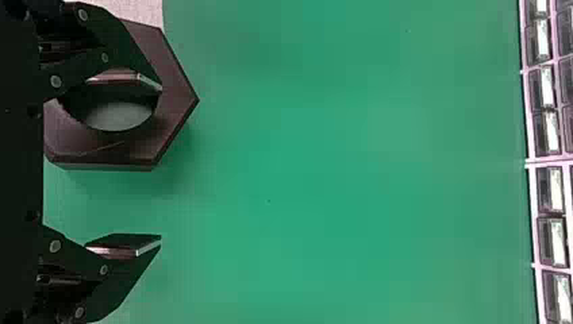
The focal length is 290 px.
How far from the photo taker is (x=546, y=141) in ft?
1.522

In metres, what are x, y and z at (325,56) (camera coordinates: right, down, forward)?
(0.037, -0.110, 0.294)

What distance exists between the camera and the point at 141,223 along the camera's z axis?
201 mm

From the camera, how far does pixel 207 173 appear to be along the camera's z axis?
22.6 centimetres

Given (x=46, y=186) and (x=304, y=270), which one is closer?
(x=46, y=186)

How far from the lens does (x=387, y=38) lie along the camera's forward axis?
0.343m

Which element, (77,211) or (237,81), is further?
(237,81)

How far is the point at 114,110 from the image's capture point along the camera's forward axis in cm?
15.7

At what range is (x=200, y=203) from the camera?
0.221 meters

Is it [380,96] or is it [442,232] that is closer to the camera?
[380,96]

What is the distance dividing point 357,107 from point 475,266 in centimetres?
27.5

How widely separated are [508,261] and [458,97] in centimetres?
25.4

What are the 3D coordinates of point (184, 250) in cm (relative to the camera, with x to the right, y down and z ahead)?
(-7.5, 6.3, 21.2)

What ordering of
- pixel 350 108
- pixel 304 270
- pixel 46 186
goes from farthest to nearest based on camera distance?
pixel 350 108 > pixel 304 270 > pixel 46 186

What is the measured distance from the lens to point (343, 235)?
0.927 ft

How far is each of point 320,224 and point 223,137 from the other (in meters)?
0.119

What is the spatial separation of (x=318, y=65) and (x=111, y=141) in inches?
7.94

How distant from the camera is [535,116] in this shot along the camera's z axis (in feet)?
1.574

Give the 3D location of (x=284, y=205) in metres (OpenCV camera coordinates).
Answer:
(-0.003, 0.036, 0.255)

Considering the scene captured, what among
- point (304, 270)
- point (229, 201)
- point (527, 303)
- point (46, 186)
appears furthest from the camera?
point (527, 303)

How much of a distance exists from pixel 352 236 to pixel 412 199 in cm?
10.0

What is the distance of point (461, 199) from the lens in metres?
0.385

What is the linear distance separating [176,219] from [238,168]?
0.201 ft
